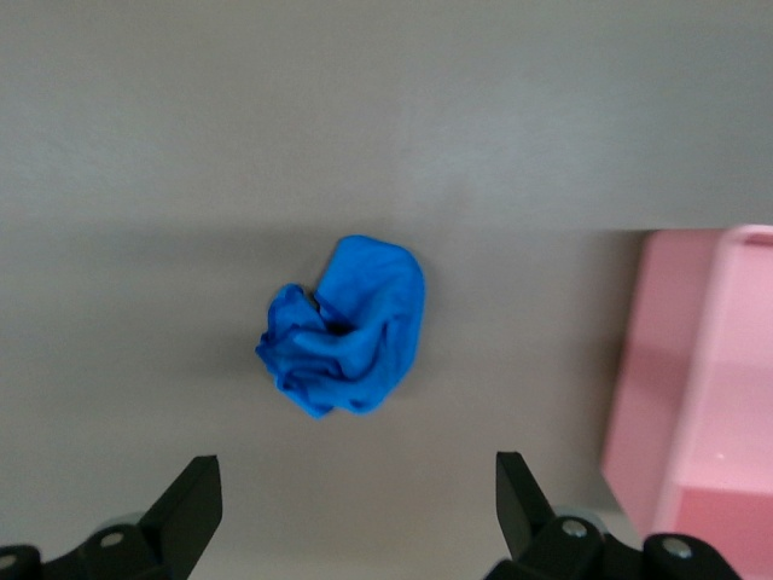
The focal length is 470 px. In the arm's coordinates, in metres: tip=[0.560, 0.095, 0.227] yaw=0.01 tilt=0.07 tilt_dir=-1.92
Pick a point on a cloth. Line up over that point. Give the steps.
Cloth: pixel (342, 353)
Going straight down, the gripper lands at: (377, 333)
Gap right in the image ~ -0.024 m
Gap up in the image ~ -0.013 m
Image right, in the arm's axes = (cos(yaw), sin(yaw)) = (cos(0.01), sin(0.01)) = (1.000, 0.010)
Image up, in the arm's axes = (-sin(yaw), cos(yaw)) = (-0.010, 1.000)
Move = gap right * image right + gap up * image up = -0.024 * (1.000, 0.010) + (-0.013) * (-0.010, 1.000) = (-0.024, -0.013) m
Target = tip + move = (0.560, 0.095) + (-0.024, -0.013) = (0.536, 0.082) m
Length of the move = sqrt((-0.024)**2 + (-0.013)**2) = 0.027 m
Lined up already (within 0.02 m)? 0.027 >= 0.02, so no
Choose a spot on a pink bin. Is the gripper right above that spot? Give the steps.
Pink bin: pixel (669, 399)
Going straight down, the gripper lands at: (377, 333)
Gap right in the image ~ 0.200 m
Gap up in the image ~ -0.043 m
Image right, in the arm's axes = (cos(yaw), sin(yaw)) = (cos(0.01), sin(0.01)) = (1.000, 0.010)
Image up, in the arm's axes = (-sin(yaw), cos(yaw)) = (-0.010, 1.000)
Move = gap right * image right + gap up * image up = 0.200 * (1.000, 0.010) + (-0.043) * (-0.010, 1.000) = (0.200, -0.041) m
Target = tip + move = (0.560, 0.095) + (0.200, -0.041) = (0.760, 0.054) m
Length of the move = sqrt(0.200**2 + (-0.041)**2) = 0.204 m
Lined up (within 0.02 m)? 0.204 >= 0.02, so no
